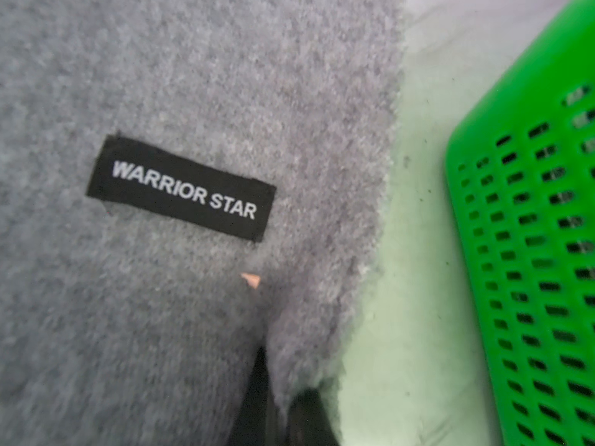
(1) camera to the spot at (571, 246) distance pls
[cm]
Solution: about 8.4cm
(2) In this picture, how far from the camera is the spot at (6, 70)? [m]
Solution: about 0.084m
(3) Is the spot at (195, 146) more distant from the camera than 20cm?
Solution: no
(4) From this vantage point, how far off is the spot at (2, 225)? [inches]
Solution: about 3.0in
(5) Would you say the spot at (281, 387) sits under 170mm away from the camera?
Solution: yes
